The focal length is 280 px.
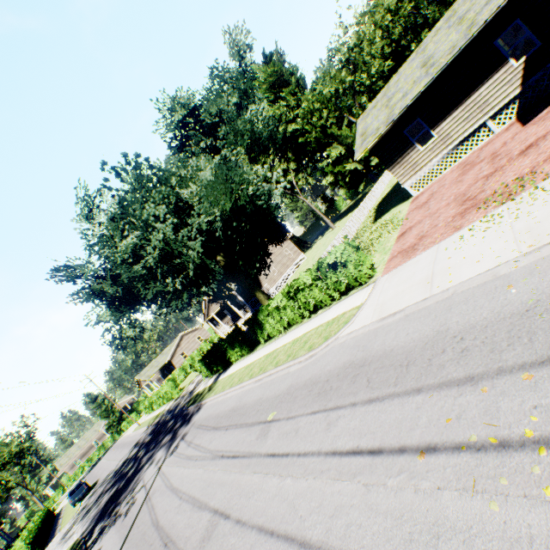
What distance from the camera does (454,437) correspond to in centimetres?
402

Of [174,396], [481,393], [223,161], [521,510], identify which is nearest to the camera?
[521,510]

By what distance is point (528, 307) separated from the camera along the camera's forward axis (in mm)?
4730

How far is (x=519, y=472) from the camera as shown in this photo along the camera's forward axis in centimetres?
315

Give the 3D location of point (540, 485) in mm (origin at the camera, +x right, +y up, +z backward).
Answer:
(2823, -2246, -2928)

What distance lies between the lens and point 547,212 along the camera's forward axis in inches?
243

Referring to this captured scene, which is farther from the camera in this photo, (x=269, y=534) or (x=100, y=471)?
(x=100, y=471)

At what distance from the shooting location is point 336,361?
28.6ft

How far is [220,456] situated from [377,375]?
7.13 meters

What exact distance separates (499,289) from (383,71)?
5496 cm

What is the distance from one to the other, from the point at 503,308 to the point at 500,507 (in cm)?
338

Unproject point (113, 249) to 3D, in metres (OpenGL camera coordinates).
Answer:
(-8.57, 1.34, -14.55)

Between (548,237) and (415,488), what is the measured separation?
549cm

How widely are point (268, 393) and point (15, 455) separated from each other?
6157 cm

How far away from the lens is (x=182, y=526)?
829 cm

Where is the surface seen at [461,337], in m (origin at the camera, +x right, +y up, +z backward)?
(3.66, -1.22, -5.39)

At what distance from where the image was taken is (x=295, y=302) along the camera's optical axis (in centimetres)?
1552

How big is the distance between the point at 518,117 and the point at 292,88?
3284cm

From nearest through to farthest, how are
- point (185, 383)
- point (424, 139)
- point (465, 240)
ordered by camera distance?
point (465, 240) → point (424, 139) → point (185, 383)

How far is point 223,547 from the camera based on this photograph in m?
6.08

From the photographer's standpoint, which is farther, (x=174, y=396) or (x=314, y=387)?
(x=174, y=396)

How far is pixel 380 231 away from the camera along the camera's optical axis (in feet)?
58.9
